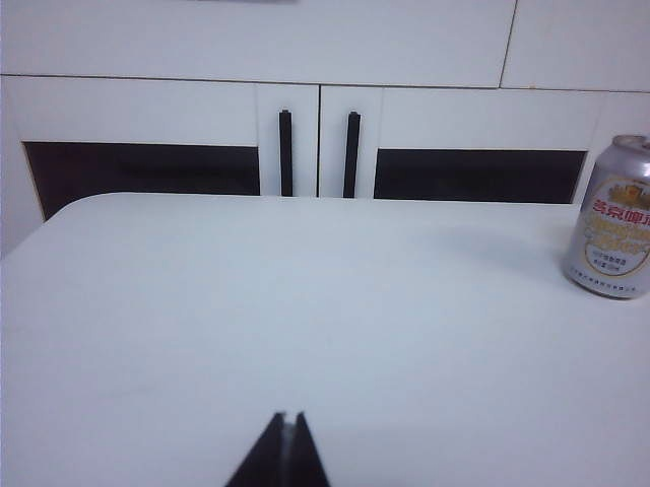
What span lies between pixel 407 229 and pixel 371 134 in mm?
143

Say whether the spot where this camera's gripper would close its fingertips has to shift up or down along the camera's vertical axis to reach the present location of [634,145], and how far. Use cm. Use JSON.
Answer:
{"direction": "up", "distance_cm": 10.9}

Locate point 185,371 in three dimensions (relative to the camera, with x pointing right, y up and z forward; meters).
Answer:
(-0.090, -0.077, 0.280)

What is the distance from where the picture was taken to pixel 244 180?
0.561 meters

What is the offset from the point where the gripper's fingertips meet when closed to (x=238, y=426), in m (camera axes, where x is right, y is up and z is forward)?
(-0.042, -0.059, 0.151)

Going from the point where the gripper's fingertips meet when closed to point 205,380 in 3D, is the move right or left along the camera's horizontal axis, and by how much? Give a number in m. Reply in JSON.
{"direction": "left", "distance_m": 0.067}

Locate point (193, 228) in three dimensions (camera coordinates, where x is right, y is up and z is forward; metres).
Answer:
(-0.136, 0.015, 0.447)

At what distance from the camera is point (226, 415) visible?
0.253 metres

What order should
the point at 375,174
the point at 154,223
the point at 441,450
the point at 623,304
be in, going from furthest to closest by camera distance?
1. the point at 375,174
2. the point at 154,223
3. the point at 623,304
4. the point at 441,450

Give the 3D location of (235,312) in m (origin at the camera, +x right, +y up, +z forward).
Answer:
(-0.071, -0.049, 0.333)

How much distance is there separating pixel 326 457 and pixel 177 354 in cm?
11.9

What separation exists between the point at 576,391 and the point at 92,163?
0.533m

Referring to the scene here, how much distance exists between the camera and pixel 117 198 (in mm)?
502

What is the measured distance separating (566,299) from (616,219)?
0.071 m

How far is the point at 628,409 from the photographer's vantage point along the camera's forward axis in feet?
0.876

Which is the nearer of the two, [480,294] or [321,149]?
[480,294]

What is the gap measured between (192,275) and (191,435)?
0.159 m

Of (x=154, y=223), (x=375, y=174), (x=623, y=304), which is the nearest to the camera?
(x=623, y=304)

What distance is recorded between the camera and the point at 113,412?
252mm

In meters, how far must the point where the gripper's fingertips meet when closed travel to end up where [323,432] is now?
0.162

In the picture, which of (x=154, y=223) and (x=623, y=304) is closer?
(x=623, y=304)

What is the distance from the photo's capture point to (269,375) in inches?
11.01

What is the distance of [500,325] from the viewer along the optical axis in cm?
33.2

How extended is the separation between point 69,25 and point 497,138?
48.0cm

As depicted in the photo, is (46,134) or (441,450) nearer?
(441,450)

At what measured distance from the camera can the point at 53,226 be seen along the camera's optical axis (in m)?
0.441

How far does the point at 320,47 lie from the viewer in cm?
49.1
